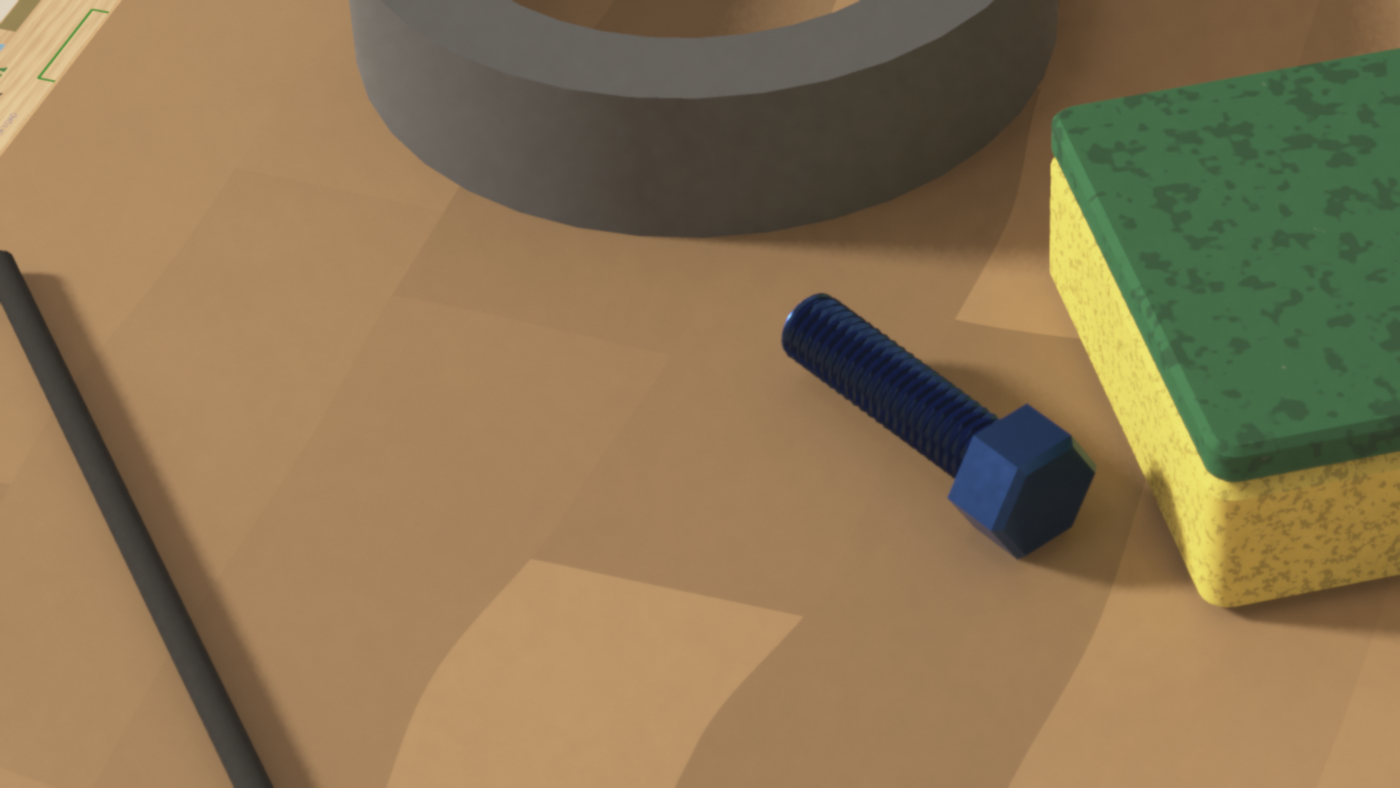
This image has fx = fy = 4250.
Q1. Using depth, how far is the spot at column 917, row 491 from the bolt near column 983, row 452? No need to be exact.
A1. 2 centimeters

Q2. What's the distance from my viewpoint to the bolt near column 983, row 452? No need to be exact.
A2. 53 centimeters

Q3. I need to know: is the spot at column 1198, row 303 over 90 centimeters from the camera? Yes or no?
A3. No

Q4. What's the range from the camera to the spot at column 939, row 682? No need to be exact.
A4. 52 centimeters

